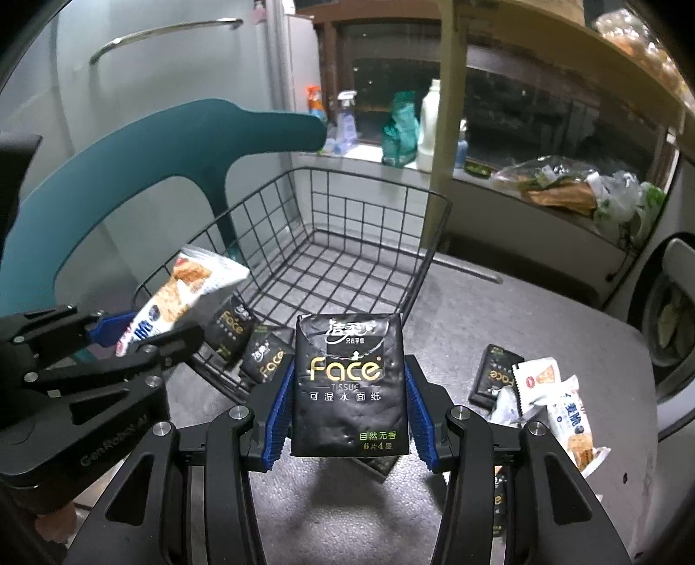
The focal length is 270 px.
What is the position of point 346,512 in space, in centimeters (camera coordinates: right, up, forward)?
(0.0, -18.1, 16.5)

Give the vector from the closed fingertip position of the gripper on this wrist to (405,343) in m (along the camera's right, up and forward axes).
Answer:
(0.062, -0.017, 0.149)

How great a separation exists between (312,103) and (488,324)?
0.994 metres

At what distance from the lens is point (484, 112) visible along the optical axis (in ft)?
2.197

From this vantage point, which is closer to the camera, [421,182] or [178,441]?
[178,441]

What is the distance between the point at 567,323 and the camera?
0.908 feet

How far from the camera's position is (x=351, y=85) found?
0.801 metres

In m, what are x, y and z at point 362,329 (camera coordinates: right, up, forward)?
(0.006, -0.015, 0.112)

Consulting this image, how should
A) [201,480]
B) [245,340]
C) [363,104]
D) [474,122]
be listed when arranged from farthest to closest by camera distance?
[363,104] > [474,122] > [245,340] > [201,480]

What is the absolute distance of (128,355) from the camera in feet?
0.279

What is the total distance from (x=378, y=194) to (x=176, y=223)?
26.48 inches

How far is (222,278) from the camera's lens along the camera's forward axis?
145mm

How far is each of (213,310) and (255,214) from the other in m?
0.866

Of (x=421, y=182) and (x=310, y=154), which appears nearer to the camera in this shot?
(x=421, y=182)

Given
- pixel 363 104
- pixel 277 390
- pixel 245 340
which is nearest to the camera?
pixel 277 390

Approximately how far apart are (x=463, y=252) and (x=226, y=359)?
858 mm

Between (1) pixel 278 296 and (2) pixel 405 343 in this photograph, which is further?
(1) pixel 278 296

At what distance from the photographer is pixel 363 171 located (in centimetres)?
86.8

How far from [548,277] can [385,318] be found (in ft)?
3.163

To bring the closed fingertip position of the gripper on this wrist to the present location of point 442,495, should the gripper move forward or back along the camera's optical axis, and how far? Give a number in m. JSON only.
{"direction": "forward", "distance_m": 0.040}

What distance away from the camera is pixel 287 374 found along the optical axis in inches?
4.05

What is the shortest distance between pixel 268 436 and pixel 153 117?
44.9 cm

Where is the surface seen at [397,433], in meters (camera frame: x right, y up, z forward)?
(0.019, -0.053, 0.090)

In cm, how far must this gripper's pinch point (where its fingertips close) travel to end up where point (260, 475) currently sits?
15.7

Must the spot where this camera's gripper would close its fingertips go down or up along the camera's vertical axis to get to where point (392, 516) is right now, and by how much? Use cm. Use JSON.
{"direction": "down", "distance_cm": 14.8}

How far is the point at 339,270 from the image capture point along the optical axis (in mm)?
355

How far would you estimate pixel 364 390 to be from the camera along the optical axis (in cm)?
9.9
